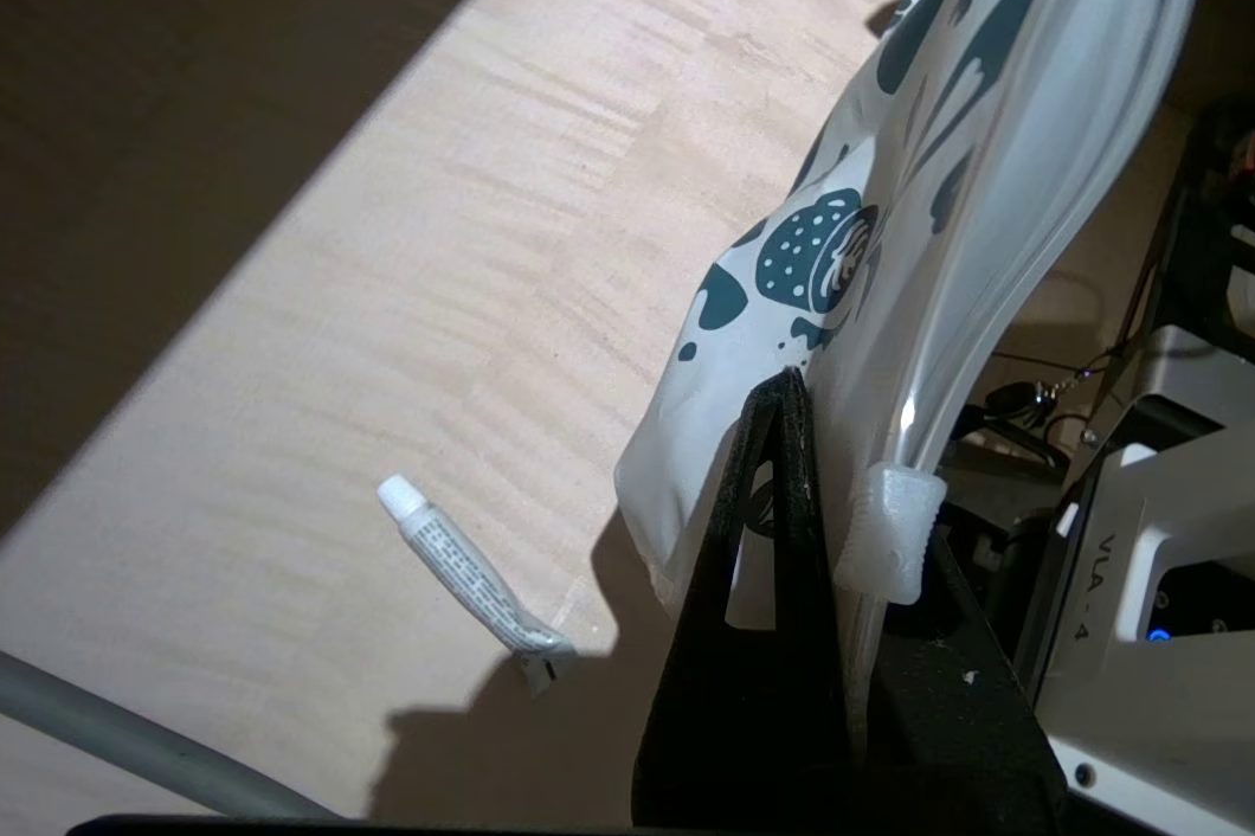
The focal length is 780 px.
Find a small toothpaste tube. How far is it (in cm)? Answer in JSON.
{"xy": [474, 578], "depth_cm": 21.1}
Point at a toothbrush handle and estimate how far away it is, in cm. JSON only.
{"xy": [98, 733], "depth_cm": 19.0}
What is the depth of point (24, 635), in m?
0.194
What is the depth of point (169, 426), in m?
0.215
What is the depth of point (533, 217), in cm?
25.8
